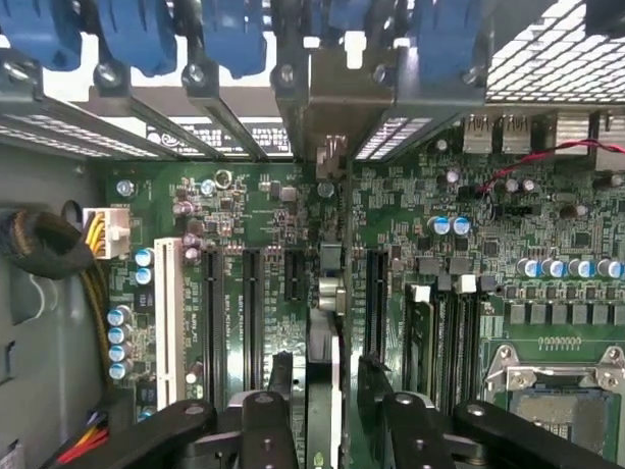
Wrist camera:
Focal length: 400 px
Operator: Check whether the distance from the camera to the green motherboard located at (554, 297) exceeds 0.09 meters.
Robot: Yes
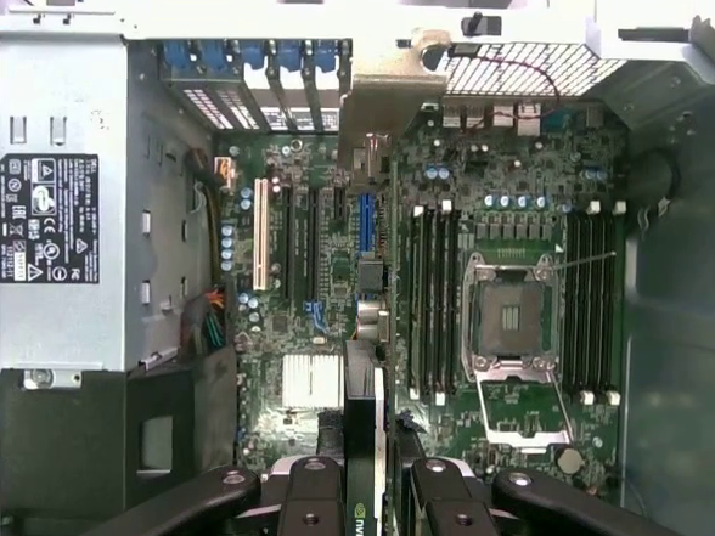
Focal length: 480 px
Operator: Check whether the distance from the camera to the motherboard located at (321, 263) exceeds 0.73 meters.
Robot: No
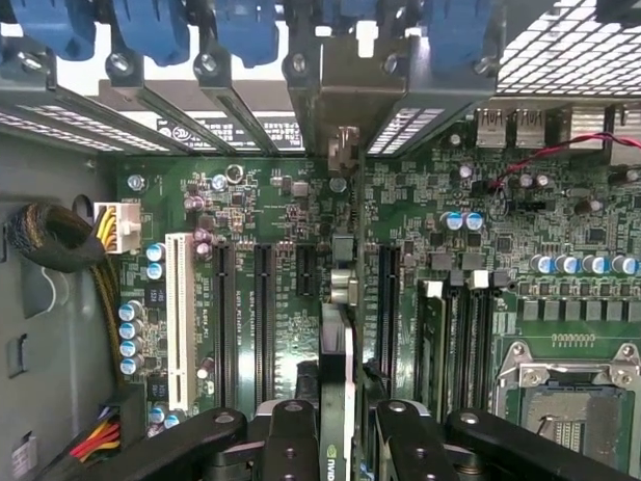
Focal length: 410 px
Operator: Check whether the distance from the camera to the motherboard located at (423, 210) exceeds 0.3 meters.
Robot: No
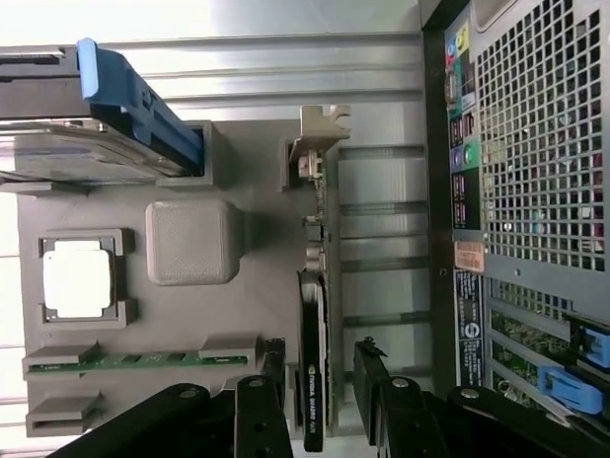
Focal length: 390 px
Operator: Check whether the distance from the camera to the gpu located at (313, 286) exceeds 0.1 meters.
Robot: Yes
